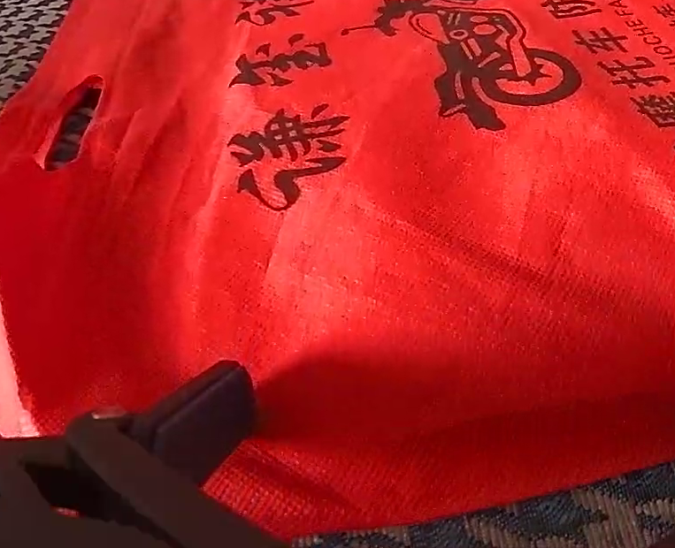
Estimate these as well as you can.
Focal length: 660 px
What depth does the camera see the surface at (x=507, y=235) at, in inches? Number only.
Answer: 6.8
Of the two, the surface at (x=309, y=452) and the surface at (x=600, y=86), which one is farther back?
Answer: surface at (x=600, y=86)
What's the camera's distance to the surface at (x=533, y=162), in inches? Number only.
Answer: 7.6
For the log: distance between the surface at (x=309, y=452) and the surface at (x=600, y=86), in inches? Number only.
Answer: 6.4
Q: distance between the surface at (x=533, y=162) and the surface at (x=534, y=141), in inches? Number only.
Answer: 0.4
